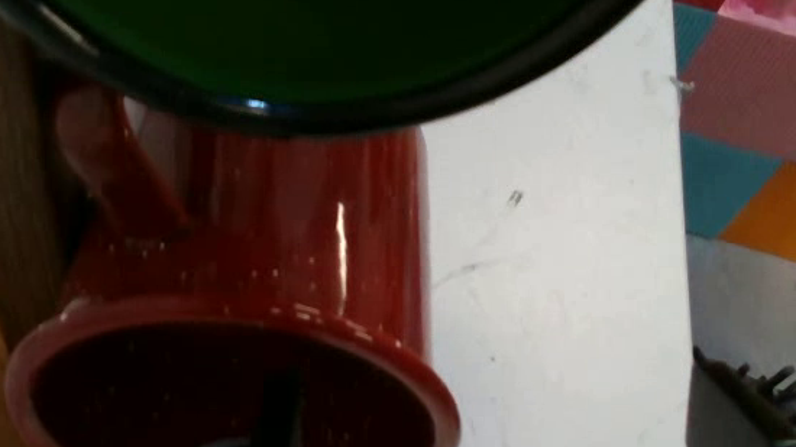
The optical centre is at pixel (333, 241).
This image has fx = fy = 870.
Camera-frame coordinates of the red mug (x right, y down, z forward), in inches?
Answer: (-0.7, 0.1, 6.7)
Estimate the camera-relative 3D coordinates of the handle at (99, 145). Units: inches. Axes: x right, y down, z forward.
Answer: (-1.7, -0.7, 6.4)
